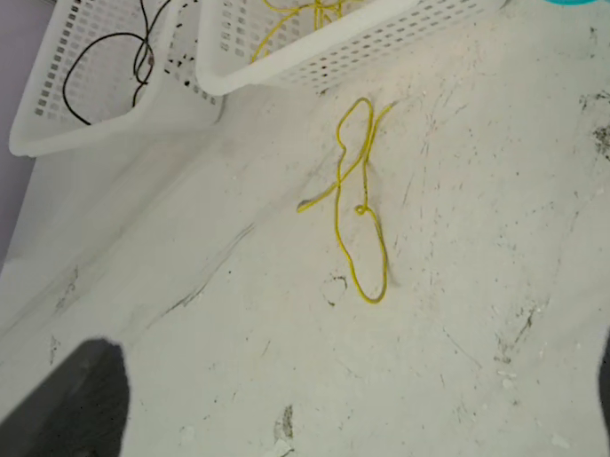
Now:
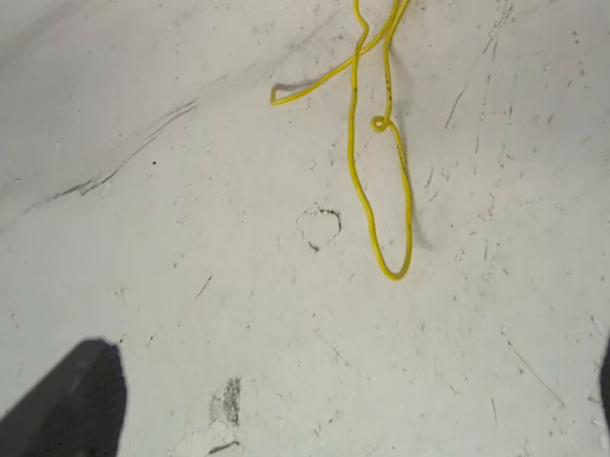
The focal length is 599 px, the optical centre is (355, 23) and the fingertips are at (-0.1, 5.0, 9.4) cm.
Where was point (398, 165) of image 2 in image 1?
[377, 237]
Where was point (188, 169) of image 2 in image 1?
[251, 271]
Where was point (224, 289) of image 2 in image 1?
[278, 347]
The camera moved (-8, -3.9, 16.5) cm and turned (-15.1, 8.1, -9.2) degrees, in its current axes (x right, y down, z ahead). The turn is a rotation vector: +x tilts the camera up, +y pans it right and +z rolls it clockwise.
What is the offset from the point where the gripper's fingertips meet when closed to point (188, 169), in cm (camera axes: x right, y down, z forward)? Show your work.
Same point in image 1: (251, 271)
Lens distortion: small, but non-square pixels can throw off triangulation
Depth by eye: about 33.6 cm
Right of the camera: about -9.4 cm
Down from the camera: about 7.7 cm
From the fingertips = (right, down, depth) - fingertips = (-9.4, 7.7, 33.6) - (-0.1, 5.0, 9.4) = (-9.3, 2.7, 24.2) cm
Is that point where the fingertips would close? no
